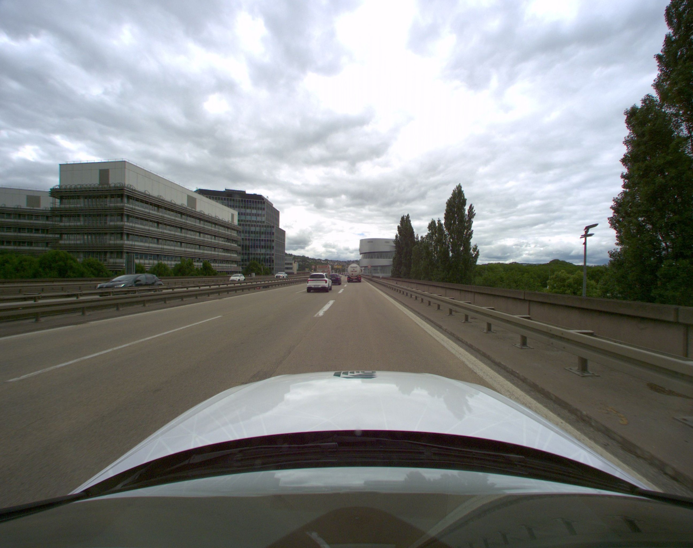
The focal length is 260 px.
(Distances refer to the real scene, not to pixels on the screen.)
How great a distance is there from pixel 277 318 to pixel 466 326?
605cm

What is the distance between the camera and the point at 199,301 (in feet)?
48.9

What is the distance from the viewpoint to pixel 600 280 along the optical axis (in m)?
14.2

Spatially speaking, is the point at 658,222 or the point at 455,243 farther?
the point at 455,243

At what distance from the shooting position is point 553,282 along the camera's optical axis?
43.5 meters

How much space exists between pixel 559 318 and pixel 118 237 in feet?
261

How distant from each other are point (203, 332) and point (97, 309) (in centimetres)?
742

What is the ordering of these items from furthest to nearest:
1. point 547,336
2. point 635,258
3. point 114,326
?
point 635,258, point 114,326, point 547,336

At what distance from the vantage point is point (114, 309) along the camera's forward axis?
10928 mm

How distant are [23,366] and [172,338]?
7.54 ft

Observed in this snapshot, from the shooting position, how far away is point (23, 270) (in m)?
30.5

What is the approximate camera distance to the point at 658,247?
12.3 metres

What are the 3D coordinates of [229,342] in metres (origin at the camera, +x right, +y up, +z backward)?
(-2.77, -1.57, -5.88)

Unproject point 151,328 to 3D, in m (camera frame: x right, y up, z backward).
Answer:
(-5.77, -1.61, -7.50)

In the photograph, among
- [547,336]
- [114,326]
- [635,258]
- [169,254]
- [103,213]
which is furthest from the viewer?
[169,254]

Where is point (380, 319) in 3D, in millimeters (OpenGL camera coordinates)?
(951, -1541, -8624)

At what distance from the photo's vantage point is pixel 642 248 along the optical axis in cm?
1197

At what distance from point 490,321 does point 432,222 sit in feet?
157

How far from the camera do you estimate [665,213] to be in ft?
40.1

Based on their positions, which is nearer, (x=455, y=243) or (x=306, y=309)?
(x=306, y=309)

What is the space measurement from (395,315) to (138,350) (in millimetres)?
7294

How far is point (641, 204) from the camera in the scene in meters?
11.7

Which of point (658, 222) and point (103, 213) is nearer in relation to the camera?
point (658, 222)
